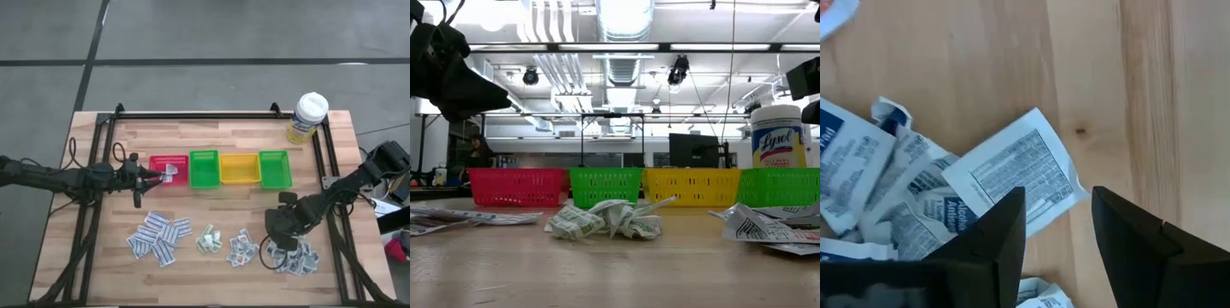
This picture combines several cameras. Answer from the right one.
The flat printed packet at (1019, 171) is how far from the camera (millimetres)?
132 millimetres
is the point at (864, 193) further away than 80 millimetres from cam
yes
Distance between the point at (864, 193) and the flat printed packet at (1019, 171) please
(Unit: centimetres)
6.3 centimetres
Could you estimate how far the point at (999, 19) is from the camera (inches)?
4.7 inches
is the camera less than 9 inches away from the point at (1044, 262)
yes
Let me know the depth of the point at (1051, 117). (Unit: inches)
5.1 inches
